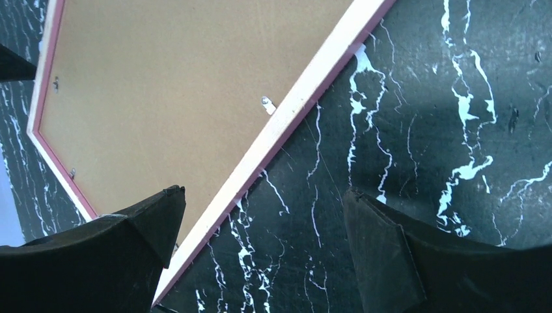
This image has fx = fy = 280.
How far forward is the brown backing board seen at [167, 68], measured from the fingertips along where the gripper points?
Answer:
about 0.162 m
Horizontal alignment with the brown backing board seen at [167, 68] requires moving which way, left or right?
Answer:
left
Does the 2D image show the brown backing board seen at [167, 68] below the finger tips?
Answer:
no
